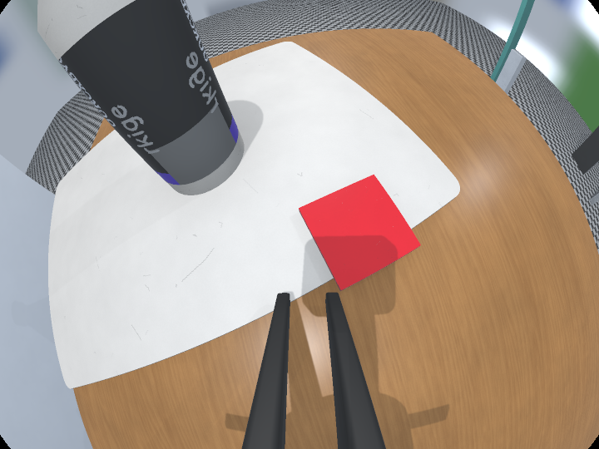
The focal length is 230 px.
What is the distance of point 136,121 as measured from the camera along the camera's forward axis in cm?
8.1

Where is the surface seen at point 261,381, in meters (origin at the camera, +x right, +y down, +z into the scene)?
(-0.012, 0.050, 0.060)

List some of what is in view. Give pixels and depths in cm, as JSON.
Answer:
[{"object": "bottle", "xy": [149, 84], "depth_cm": 6.9}, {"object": "tile", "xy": [358, 230], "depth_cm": 12.3}]

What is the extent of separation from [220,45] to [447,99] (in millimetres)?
2590

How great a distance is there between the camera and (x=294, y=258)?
12.6 cm

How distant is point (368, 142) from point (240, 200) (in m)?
0.099

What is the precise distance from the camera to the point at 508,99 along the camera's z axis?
0.568ft

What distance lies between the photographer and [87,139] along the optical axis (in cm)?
152.8

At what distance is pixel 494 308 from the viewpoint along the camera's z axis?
10.1 centimetres

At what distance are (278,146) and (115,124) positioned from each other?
110 mm

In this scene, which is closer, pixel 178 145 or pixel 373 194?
pixel 178 145

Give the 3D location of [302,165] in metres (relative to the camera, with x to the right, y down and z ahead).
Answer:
(0.002, -0.040, 0.149)

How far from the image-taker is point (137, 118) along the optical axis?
0.080 metres

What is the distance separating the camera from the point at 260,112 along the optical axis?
17.5cm

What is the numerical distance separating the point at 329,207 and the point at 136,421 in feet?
0.694

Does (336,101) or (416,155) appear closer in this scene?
(416,155)

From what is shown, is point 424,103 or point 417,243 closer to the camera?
point 417,243

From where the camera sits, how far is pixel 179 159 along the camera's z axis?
11.4cm
